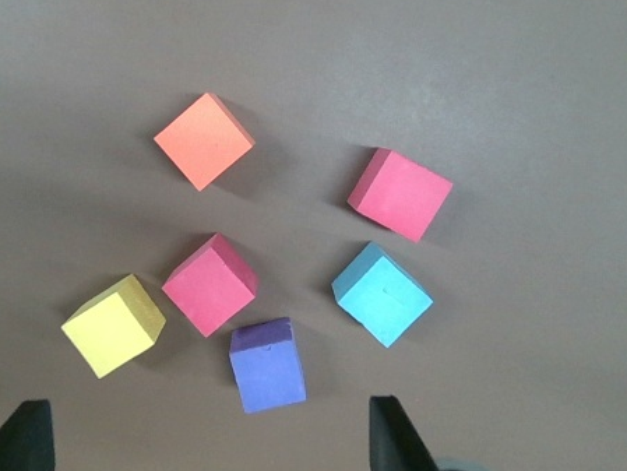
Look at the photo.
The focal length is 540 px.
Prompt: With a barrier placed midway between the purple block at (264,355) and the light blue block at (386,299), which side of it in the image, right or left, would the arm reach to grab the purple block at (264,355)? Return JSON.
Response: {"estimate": "left"}

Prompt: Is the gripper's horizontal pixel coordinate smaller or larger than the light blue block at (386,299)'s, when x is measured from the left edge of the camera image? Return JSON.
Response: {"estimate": "smaller"}

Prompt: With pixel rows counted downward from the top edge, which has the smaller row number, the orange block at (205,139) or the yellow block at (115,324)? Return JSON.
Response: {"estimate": "the orange block"}

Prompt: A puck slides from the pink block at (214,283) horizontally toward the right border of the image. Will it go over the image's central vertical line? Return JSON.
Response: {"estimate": "yes"}

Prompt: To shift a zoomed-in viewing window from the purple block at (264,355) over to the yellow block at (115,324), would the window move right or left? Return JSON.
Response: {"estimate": "left"}

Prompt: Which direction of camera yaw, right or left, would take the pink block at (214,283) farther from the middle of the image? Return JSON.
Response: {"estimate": "right"}

